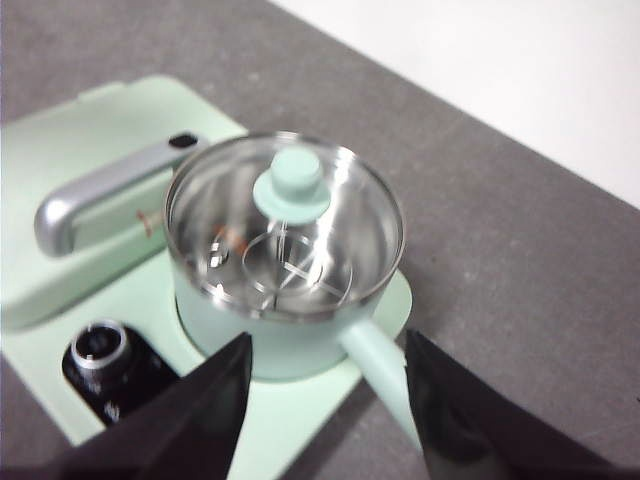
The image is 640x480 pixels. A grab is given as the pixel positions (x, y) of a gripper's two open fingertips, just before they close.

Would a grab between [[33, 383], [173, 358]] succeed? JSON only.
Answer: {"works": false, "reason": "blocked"}

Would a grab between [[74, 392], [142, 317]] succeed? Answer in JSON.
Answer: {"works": false, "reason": "blocked"}

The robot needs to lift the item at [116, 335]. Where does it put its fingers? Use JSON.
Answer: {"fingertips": [[97, 407], [110, 309]]}

